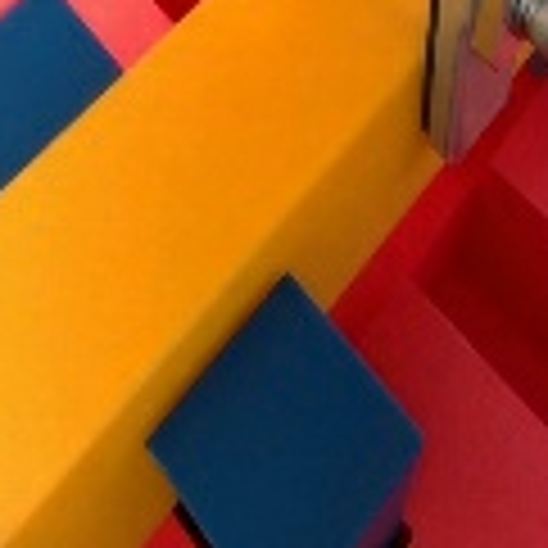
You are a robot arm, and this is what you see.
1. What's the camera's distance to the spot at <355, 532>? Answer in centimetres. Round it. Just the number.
10
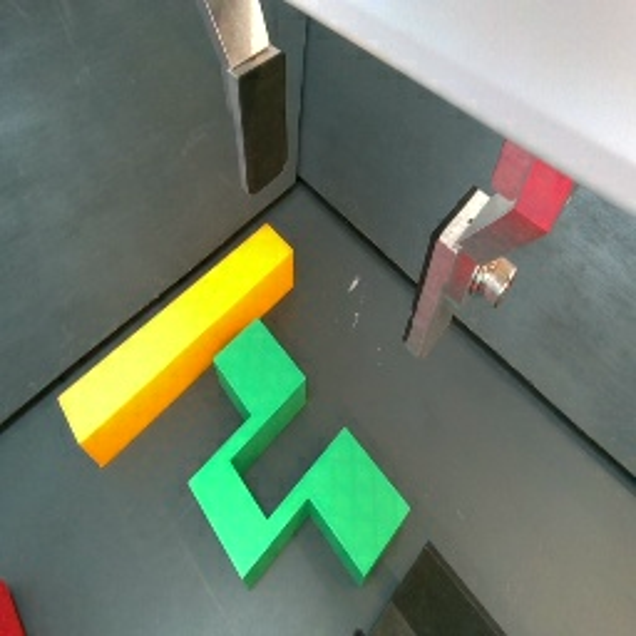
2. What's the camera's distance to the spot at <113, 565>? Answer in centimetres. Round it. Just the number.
26
